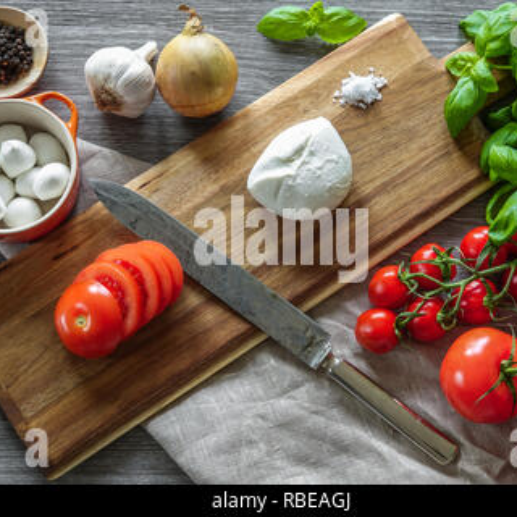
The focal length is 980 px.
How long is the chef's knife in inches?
around 12.7 inches

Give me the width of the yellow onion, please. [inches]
It's about 2.3 inches across.

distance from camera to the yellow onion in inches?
Maybe 27.2 inches.

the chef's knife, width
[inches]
Maybe 1.0 inches.

